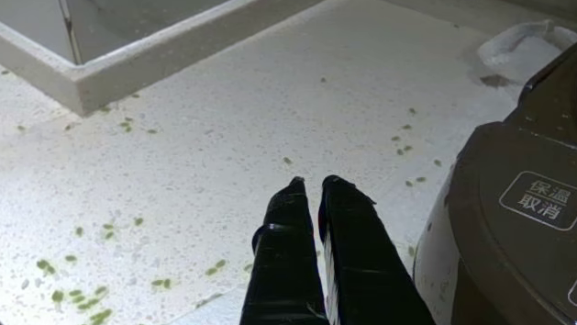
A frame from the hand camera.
For this photo, is the point at 23,24 or the point at 437,269 closer to the camera?
The point at 437,269.
Depth to the point at 115,173, please.
Around 0.505 m.
Give an estimate of the distance between the point at 23,24 and the point at 538,310.
That's roughly 0.588 m.
Which is more close to camera, the point at 479,69 or the point at 538,310?
The point at 538,310 is closer to the camera.
